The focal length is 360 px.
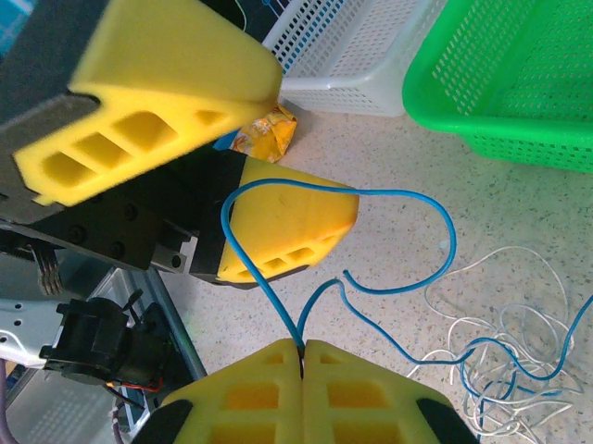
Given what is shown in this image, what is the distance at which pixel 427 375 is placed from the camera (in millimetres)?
293

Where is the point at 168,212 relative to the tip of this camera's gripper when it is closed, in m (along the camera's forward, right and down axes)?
(0.060, -0.056, -0.040)

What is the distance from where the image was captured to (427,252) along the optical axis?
343 mm

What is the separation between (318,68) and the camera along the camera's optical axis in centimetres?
57.9

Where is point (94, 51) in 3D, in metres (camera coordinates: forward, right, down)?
(0.063, -0.036, -0.031)

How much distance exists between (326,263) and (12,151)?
1.163 ft

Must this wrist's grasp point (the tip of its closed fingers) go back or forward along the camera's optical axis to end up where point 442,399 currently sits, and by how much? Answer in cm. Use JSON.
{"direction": "back", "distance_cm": 3.0}

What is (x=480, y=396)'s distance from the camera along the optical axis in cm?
26.4

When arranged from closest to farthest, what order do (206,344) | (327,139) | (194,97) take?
1. (194,97)
2. (206,344)
3. (327,139)

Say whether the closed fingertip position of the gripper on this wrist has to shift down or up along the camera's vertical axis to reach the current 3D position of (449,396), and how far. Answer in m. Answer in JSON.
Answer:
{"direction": "down", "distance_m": 0.097}

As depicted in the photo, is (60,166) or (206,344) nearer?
(60,166)

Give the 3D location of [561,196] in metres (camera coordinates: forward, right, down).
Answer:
(0.295, 0.217, -0.024)

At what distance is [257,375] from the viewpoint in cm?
7.3

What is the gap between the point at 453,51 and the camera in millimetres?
339

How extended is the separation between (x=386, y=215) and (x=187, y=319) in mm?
312

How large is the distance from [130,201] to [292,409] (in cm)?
10.5

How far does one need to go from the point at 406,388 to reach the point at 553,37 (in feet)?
1.447

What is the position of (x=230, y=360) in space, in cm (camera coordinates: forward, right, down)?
(42.7, -8.0, 15.9)

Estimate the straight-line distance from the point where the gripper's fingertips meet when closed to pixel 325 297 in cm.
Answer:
30.0

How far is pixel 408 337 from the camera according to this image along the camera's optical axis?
31.6 centimetres

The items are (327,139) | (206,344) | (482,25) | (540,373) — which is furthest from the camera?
(327,139)

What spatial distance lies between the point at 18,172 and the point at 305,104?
1.632 ft

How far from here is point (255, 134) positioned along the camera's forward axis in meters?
0.541

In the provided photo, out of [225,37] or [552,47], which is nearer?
[225,37]

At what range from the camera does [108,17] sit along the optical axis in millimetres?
66

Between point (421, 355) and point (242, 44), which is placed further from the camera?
point (421, 355)

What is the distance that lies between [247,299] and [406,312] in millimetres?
207
